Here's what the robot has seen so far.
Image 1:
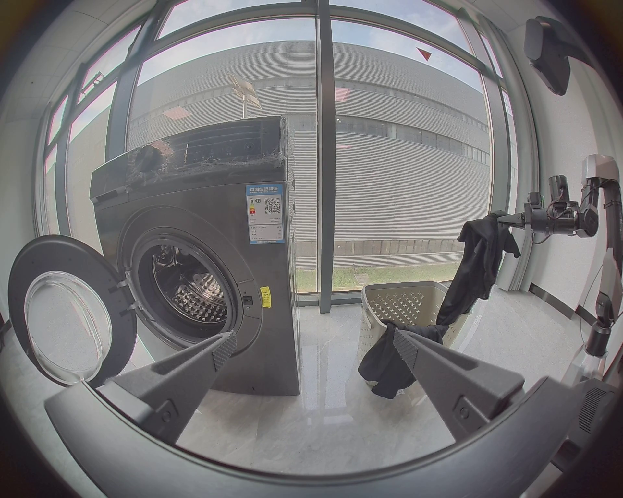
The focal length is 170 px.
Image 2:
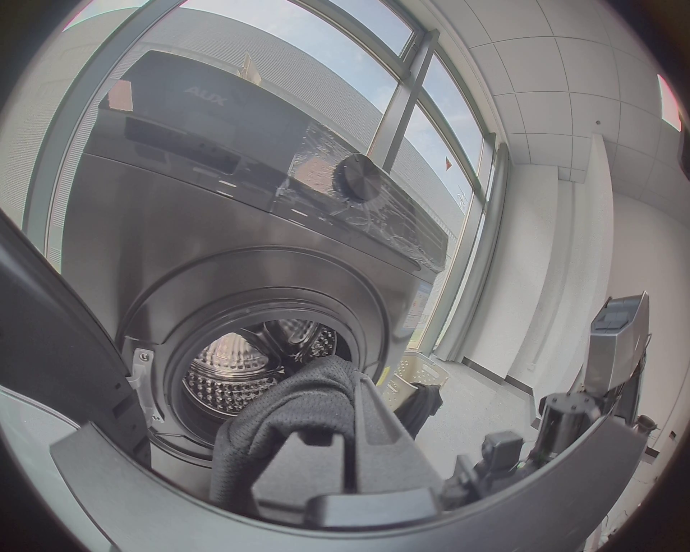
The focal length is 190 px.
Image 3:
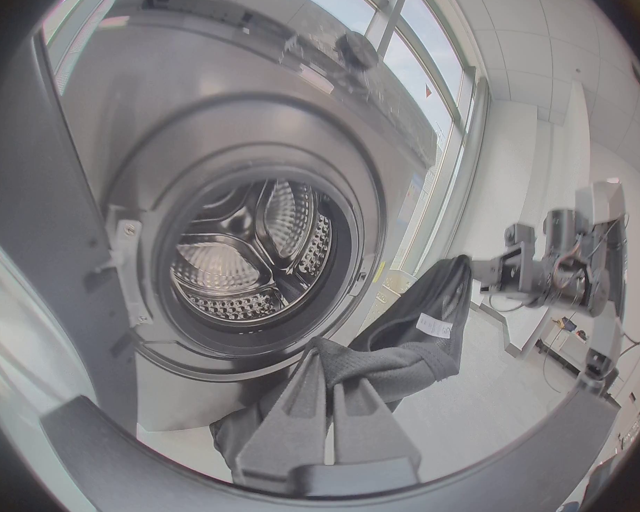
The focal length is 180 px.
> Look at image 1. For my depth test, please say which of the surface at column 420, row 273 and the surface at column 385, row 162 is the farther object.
the surface at column 420, row 273
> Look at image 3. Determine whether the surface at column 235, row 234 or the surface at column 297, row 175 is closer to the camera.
the surface at column 297, row 175
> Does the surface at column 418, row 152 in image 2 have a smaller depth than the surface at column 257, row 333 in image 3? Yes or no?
no
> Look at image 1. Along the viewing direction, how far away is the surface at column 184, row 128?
74 cm
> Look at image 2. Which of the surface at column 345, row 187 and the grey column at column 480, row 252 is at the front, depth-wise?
the surface at column 345, row 187
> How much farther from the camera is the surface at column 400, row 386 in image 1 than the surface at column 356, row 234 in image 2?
17 cm
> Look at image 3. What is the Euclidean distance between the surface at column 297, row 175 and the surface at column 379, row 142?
15 cm
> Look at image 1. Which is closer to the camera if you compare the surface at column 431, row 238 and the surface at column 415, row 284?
the surface at column 415, row 284
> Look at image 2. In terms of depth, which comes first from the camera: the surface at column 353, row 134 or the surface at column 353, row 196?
the surface at column 353, row 196
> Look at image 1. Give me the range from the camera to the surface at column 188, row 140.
24 cm
